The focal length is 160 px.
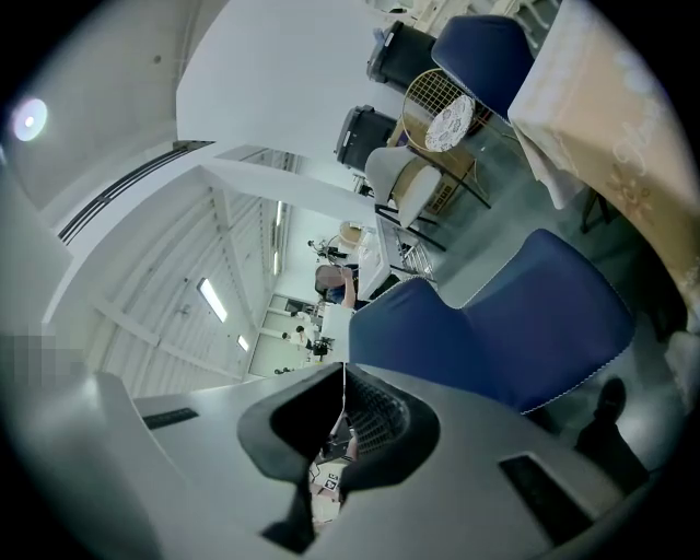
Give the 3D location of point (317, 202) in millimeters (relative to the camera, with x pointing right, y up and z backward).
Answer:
(-269, 757, -1461)

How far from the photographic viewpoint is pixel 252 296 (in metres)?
4.189

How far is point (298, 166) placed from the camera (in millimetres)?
3556

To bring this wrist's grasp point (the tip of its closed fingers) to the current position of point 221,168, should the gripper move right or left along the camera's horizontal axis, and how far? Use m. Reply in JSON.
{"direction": "left", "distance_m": 1.178}

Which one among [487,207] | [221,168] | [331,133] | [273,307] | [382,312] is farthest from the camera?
[273,307]

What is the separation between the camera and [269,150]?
2373 millimetres

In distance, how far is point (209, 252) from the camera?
6.839 feet

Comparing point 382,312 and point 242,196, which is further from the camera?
point 242,196

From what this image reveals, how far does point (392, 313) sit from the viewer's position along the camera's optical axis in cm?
41.7

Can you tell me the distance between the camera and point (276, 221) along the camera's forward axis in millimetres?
4075

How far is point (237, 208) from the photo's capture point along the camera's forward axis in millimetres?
2551

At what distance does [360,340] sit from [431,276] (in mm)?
1142

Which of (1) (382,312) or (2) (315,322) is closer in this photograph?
(1) (382,312)

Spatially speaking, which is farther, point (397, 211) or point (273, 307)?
point (273, 307)

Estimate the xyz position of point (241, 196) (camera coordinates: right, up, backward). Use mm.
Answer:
(-1911, 1578, -2513)

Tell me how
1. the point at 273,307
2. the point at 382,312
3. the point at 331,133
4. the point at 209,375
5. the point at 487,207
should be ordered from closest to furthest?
the point at 382,312 < the point at 487,207 < the point at 331,133 < the point at 209,375 < the point at 273,307

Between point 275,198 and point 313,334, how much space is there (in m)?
3.919

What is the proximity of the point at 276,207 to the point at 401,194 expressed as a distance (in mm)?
3668

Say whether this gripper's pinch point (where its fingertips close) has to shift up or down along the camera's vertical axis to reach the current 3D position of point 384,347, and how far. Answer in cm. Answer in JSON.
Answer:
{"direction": "down", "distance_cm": 9.5}

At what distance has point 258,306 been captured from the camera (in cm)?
456.8

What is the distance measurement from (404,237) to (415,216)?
736mm

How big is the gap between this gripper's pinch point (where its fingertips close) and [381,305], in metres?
0.346

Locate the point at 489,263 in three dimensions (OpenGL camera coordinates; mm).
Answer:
(838, 116, -786)

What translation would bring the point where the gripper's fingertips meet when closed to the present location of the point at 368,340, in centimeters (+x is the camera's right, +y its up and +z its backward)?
(5.9, -8.5, -27.3)

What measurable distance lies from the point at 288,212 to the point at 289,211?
0.043m

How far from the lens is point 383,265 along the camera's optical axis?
110.2 centimetres

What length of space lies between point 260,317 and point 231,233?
9.980 feet
